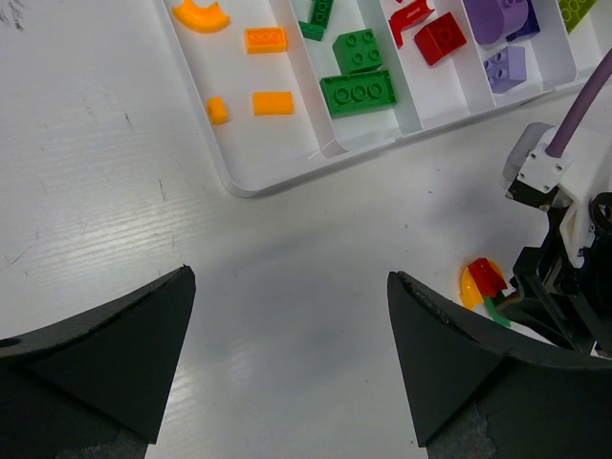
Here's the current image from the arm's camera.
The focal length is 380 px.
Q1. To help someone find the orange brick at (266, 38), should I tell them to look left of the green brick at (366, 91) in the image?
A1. yes

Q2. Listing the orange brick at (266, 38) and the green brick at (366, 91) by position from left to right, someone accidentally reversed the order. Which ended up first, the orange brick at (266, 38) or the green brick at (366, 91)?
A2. the green brick

